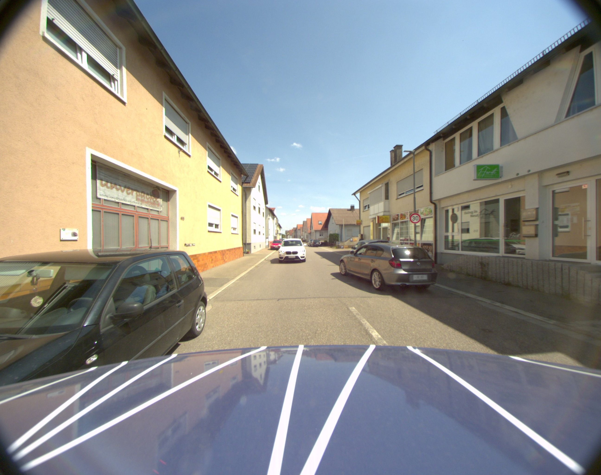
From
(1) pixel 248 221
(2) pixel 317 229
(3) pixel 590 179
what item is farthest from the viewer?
(2) pixel 317 229

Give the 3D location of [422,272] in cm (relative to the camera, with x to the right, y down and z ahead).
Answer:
(321, 86, 560)

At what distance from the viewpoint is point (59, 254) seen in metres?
3.80

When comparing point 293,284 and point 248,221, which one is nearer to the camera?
point 293,284

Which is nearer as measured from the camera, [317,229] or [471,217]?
[471,217]

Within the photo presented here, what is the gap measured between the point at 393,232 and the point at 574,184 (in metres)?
10.8

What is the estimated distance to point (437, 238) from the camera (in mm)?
11235

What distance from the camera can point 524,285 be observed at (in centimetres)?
617

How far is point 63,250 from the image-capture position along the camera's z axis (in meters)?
3.85

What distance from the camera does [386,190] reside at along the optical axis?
19.7 metres

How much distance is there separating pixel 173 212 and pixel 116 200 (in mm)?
2197

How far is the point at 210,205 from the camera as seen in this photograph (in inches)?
425

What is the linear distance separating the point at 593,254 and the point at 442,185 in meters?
5.83

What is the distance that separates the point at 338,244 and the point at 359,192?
1050 centimetres

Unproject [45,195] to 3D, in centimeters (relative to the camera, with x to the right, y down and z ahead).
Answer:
(-434, -75, 357)

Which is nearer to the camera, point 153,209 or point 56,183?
point 56,183

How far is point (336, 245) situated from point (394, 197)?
15948 mm

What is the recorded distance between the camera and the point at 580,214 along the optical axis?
6715 millimetres

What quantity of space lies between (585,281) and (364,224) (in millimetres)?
18041

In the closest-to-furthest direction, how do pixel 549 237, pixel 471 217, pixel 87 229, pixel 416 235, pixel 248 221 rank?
pixel 87 229 < pixel 549 237 < pixel 416 235 < pixel 248 221 < pixel 471 217

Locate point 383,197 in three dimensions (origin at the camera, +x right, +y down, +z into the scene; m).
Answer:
(6.51, -3.34, 16.75)

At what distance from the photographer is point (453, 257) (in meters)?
10.4

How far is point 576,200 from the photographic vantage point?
22.0 ft
